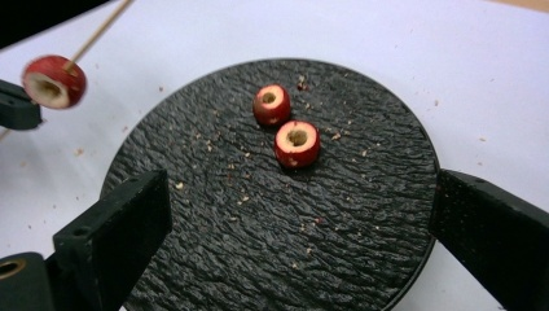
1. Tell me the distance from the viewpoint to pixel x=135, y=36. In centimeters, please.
Roughly 34.9 centimeters from the viewpoint.
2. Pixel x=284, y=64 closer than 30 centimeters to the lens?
Yes
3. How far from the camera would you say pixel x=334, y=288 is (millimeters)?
The camera is 133 millimeters from pixel x=334, y=288.
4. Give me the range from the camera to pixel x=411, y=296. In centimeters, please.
Close to 14.2 centimeters.
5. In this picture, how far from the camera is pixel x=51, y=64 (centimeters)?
About 16.0 centimeters from the camera.
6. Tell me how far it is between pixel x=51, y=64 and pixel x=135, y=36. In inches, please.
I get 8.5 inches.
